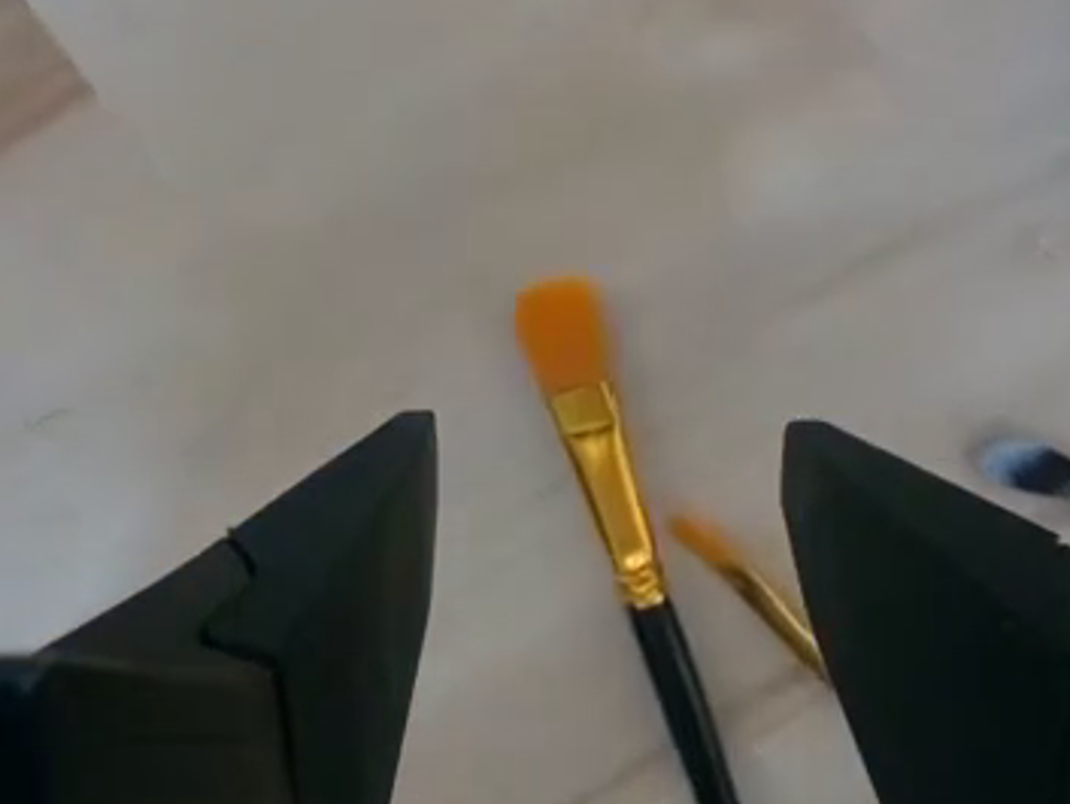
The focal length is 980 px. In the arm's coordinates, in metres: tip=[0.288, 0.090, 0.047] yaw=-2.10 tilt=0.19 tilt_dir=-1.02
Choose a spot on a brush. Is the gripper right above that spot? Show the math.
Brush: at (559, 307)
Where the gripper would land: (568, 363)
Gap right in the picture ≈ -0.001 m
Gap up in the picture ≈ 0.008 m
Picture right, in the arm's axes = (cos(yaw), sin(yaw)) = (cos(-2.10), sin(-2.10)) = (-0.505, -0.863)
Picture up, in the arm's axes = (-sin(yaw), cos(yaw)) = (0.863, -0.505)
Move = gap right * picture right + gap up * picture up = -0.001 * (-0.505, -0.863) + 0.008 * (0.863, -0.505) = (0.007, -0.003) m
Goal = tip + move = (0.288, 0.090) + (0.007, -0.003) = (0.295, 0.087) m
Length of the move = sqrt(0.007^2 + (-0.003)^2) = 0.008 m
Lined up (within 0.02 m)? 0.008 < 0.02, so yes
